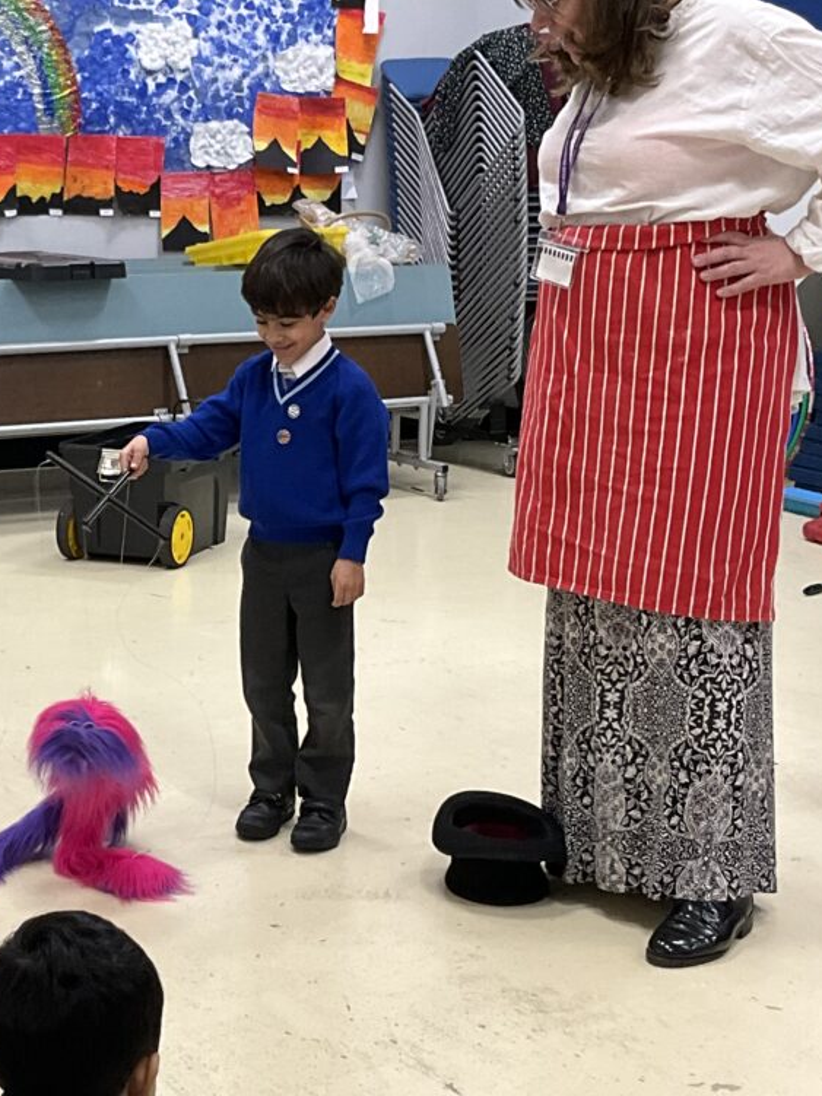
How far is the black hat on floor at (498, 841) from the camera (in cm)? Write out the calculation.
Edge pixels: (432, 841), (565, 841)
Real size ≈ 22.1 cm
Size in pixels = 565 − 432 = 133 px
Focal length ≈ 1870 px
Distance = focal length × real size / size in pixels = 1870 × 22.1 / 133 = 310.7 cm
